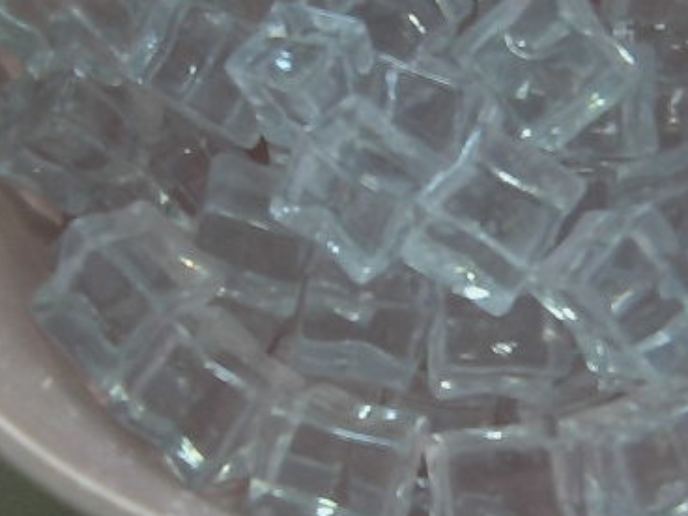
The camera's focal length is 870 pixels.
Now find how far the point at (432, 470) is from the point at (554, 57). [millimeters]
About 80 mm
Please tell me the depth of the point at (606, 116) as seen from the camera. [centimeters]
About 16.8 cm
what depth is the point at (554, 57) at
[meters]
About 0.163 m
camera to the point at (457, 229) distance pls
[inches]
About 6.3 in
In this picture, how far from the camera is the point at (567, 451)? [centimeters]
About 14.3 cm
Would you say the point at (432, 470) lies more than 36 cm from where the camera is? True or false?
False
